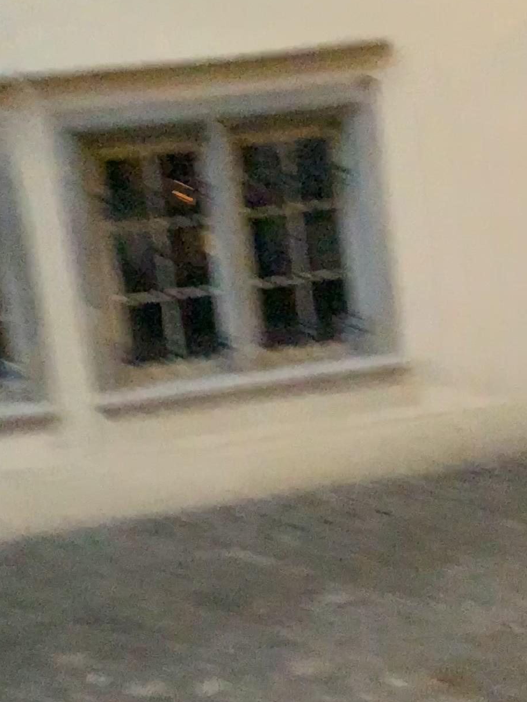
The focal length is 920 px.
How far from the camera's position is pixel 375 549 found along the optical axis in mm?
4048

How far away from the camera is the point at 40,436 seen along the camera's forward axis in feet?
16.3

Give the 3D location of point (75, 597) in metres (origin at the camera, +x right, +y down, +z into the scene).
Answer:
(-0.77, 1.01, 3.74)

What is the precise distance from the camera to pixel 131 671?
10.1 feet

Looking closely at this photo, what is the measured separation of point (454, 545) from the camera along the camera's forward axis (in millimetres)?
3951

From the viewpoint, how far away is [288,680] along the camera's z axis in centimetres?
283

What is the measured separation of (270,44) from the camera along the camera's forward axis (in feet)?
16.1

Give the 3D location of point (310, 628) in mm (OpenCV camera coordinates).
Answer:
(167, 990, 3264)

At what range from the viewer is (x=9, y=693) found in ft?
9.76

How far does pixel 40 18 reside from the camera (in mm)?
4712

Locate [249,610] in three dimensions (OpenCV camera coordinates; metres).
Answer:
(-0.05, 0.98, 3.46)

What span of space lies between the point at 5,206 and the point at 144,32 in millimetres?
1148

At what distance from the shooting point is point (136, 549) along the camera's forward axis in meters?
4.60
